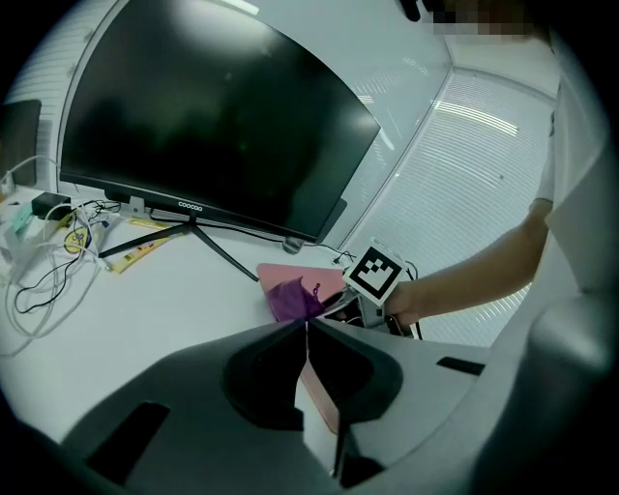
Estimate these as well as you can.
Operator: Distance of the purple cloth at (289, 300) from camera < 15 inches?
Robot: yes
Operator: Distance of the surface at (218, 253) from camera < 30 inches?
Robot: yes
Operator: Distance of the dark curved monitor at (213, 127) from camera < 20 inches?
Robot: yes
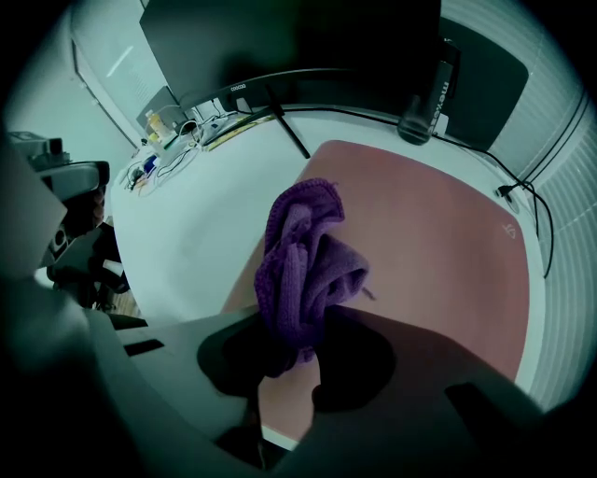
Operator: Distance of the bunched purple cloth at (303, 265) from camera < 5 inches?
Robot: yes
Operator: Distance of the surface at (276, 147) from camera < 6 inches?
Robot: no
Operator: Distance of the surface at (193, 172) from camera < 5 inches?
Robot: no
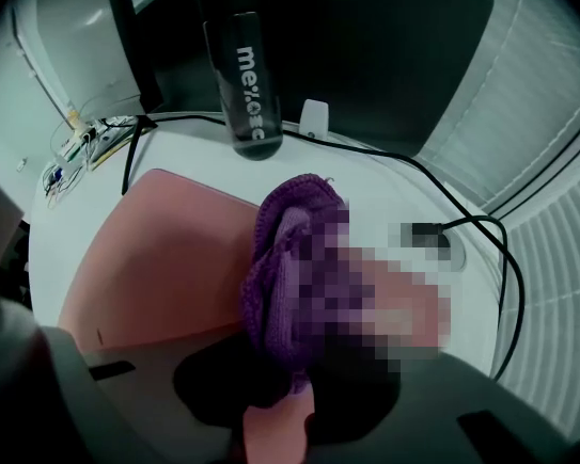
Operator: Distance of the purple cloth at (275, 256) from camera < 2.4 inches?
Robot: no
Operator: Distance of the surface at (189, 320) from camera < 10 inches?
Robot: yes
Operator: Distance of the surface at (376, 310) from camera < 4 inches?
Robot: no
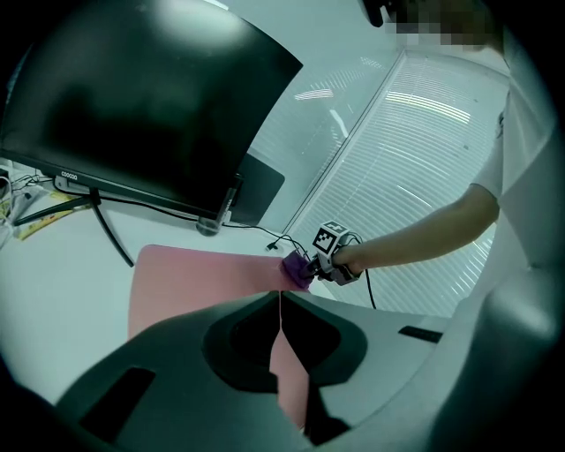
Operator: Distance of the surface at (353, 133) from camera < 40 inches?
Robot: yes
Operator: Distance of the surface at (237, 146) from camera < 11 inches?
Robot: yes
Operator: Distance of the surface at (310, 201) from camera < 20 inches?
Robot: no
